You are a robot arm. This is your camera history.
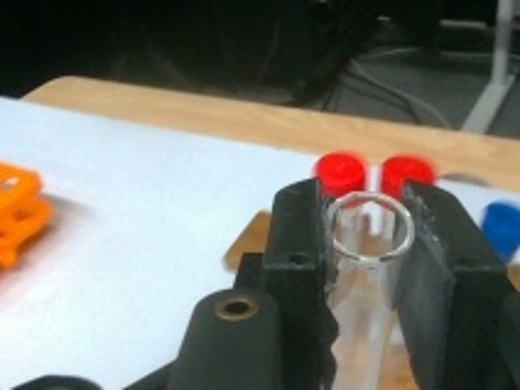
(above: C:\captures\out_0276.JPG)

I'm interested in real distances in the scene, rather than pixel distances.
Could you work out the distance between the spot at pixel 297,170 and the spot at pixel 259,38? 1.27 meters.
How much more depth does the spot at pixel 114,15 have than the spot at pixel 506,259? 1.43 meters.
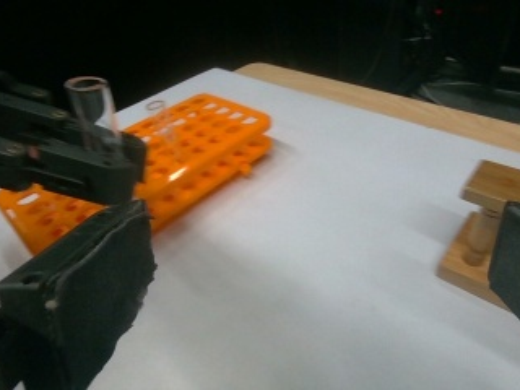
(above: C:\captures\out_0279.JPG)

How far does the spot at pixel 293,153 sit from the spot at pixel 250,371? 0.24 meters.
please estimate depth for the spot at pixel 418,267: 0.26 meters.
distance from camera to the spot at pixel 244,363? 0.22 meters.
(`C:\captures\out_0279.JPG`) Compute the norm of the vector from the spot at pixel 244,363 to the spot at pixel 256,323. 0.03 meters.
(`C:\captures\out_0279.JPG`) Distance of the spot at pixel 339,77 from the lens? 1.58 meters.
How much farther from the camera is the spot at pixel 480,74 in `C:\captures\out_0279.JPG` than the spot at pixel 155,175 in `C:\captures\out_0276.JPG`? 1.05 meters.
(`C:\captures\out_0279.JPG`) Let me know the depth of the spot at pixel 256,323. 0.24 meters.
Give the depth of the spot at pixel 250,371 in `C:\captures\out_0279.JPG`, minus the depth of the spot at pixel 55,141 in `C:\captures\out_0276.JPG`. -0.32 meters.
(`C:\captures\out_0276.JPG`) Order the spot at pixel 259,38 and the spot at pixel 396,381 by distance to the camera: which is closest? The spot at pixel 396,381.
